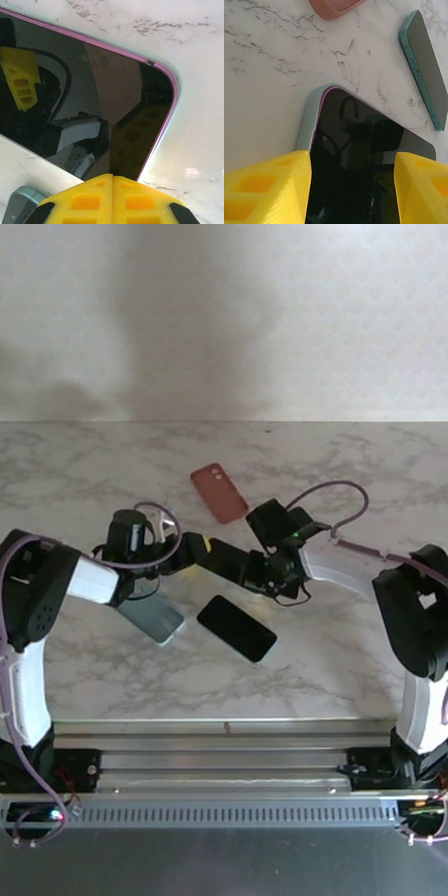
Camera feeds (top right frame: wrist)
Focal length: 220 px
How far must I push the gripper forward so the fingertips line up with the pale grey case at (306,126)? Answer in a sentence.

Ignoring sideways offset, the pale grey case at (306,126) is ahead of the fingertips along the gripper's axis by 0.017 m.

how much to move the arm left or right and up or down so it lines up with the pale grey case at (306,126)
Answer in a sentence.

Relative to where the gripper currently aims, the pale grey case at (306,126) lies 0.023 m left and 0.006 m up.

Work out how far left or right the black-screened phone at (363,157) is from the claw. Answer in a sentence.

Taken left-right from the claw, the black-screened phone at (363,157) is located 0.006 m right.

From the camera, how far is the black-screened phone at (363,157)? Answer in a sentence.

In this image, the depth of the black-screened phone at (363,157) is roughly 0.128 m.

